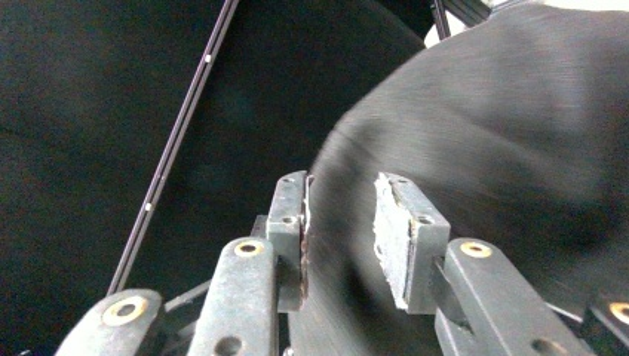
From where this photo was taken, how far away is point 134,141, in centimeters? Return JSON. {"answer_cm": 102.9}
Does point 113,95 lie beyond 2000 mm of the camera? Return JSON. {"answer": false}
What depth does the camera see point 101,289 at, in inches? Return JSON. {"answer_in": 42.0}
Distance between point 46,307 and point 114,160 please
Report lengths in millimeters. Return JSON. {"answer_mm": 517}
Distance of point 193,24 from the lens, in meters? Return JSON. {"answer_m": 1.033}
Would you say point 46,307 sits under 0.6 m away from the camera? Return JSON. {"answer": false}
